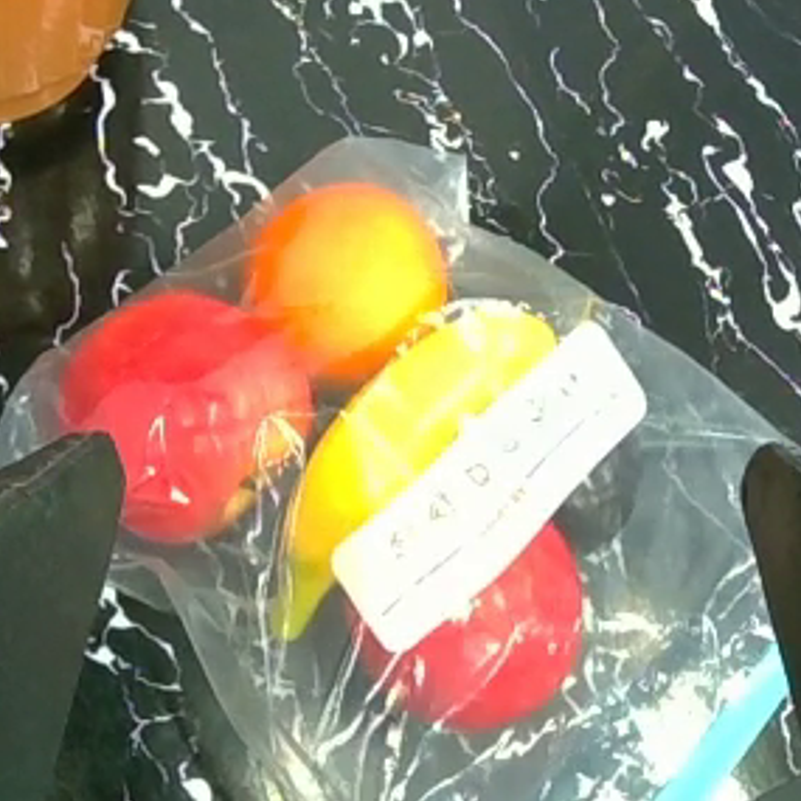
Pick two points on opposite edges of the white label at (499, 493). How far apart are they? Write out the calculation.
Physical span ~ 3.8 cm
Opposite edges: (453, 446), (537, 532)
Span in pixels = sqrt((537 - 453)**2 + (532 - 446)**2) = 120 px
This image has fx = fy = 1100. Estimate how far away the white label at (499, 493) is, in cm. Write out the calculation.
Distance from the camera = focal length * physical span / span in pixels = 1100 * 3.8 / 120 = 34.8 cm
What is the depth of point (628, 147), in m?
0.536
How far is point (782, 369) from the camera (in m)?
0.506
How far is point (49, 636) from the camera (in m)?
0.124
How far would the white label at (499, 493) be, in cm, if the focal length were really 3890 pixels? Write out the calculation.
Distance from the camera = focal length * physical span / span in pixels = 3890 * 3.8 / 120 = 123.2 cm
